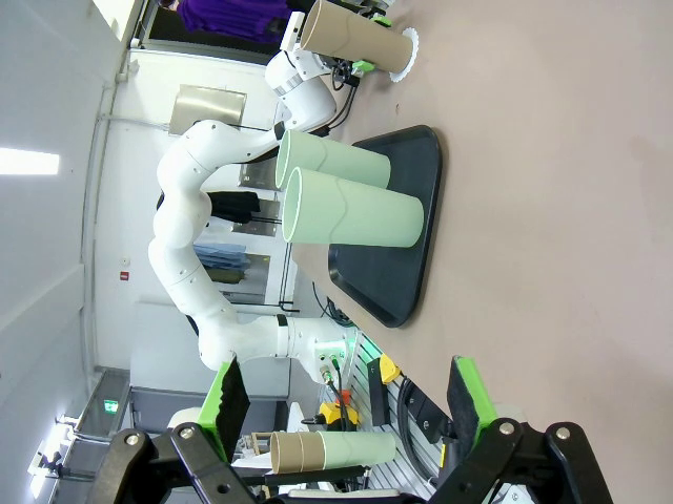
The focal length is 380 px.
Does the point at (245, 29) or the point at (208, 181) sit farther from the camera?
The point at (208, 181).

How far into the scene is the point at (187, 359), counting from the camera?
430 cm.

How long would a straight line from the point at (245, 29) to the point at (256, 297) be?
300 cm.

How far does the camera sit from the point at (153, 143)?
384 cm.

Check whether the distance from the camera to the point at (256, 297) is below 290 cm.
Nope.

Check whether the distance from the camera to the point at (589, 30) exceeds 11 cm.
Yep.

Looking at this photo, what's the depth of the point at (562, 456)?
8 cm.

